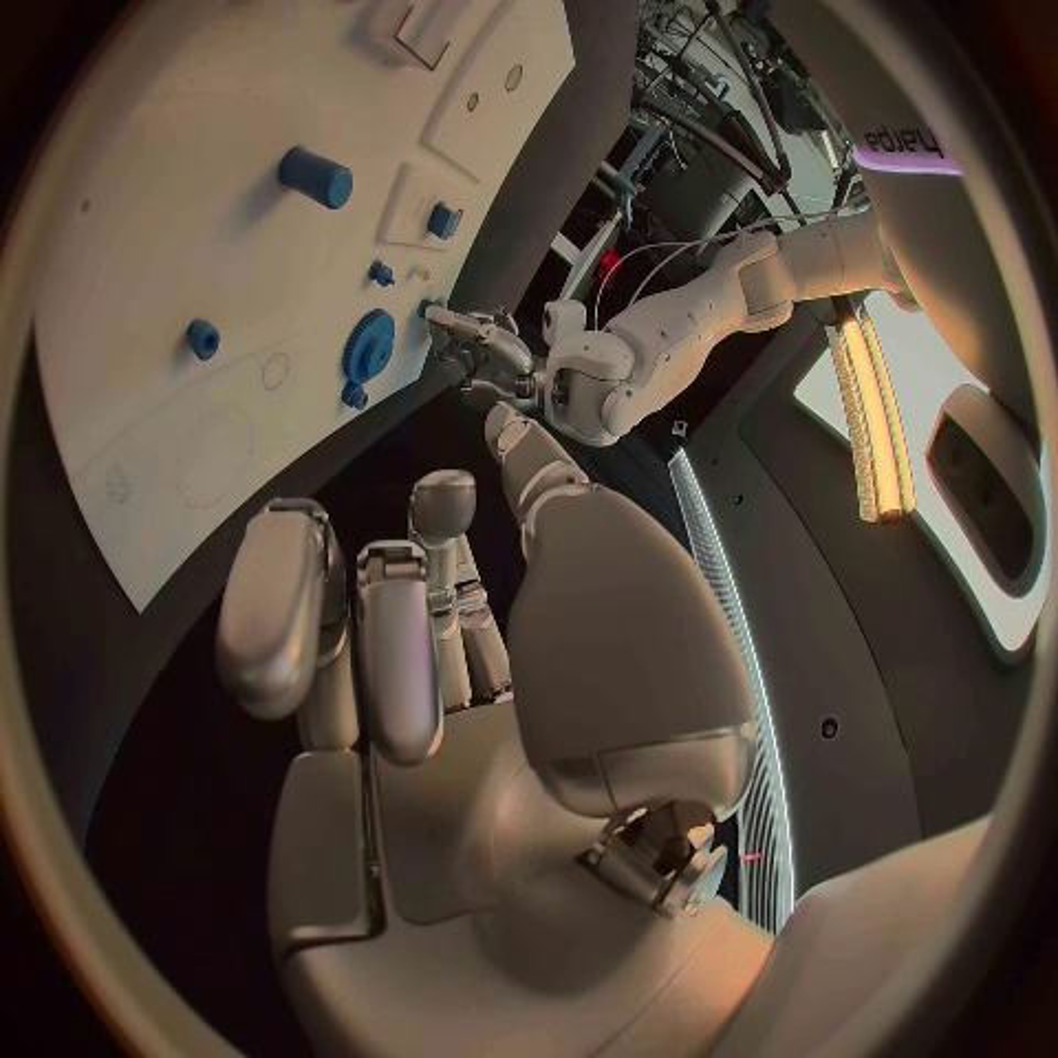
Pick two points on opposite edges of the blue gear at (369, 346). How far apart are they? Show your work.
Real size ≈ 5.5 cm
Edges: (353, 379), (385, 314)
Apparent size = √((385 - 353)² + (379 - 314)²) = 72 px
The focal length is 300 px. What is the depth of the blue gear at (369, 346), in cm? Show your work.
Depth = focal length · real size / apparent size = 300 · 5.5 / 72 = 22.9 cm
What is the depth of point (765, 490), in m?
1.63
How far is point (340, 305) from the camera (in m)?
0.18
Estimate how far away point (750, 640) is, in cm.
130.8
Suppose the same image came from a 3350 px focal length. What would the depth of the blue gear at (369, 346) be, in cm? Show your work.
Depth = focal length · real size / apparent size = 3350 · 5.5 / 72 = 255.9 cm
